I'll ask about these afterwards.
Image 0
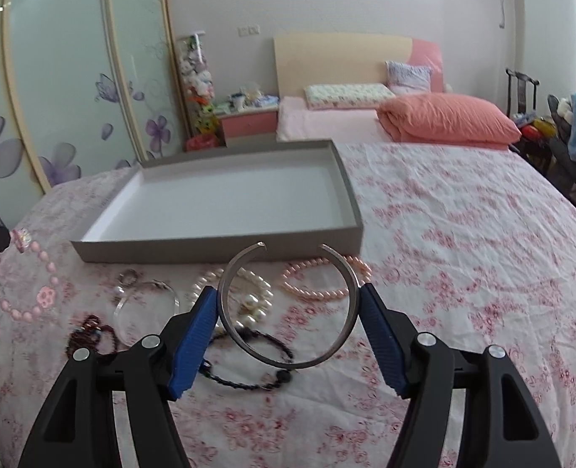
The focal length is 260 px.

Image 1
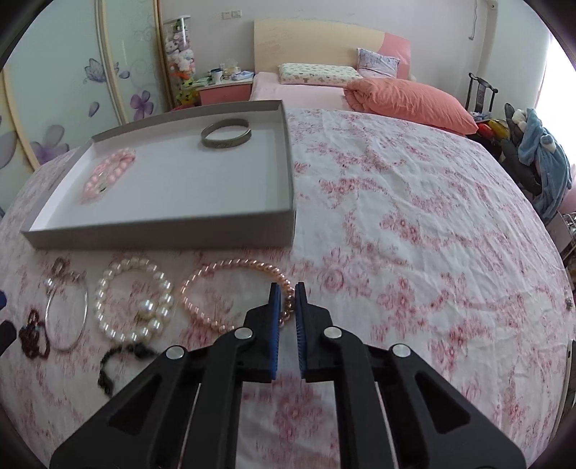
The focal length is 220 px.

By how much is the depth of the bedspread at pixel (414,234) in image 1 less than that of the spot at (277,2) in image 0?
1.30 meters

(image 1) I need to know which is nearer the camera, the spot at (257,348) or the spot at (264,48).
the spot at (257,348)

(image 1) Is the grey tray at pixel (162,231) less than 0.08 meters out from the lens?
nope

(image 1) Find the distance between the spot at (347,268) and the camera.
about 0.14 meters

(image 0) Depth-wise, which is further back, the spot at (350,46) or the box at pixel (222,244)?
the spot at (350,46)

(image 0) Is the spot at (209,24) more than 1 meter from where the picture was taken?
yep

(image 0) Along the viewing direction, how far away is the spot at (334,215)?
about 0.27 meters

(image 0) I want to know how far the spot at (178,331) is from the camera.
about 0.08 meters

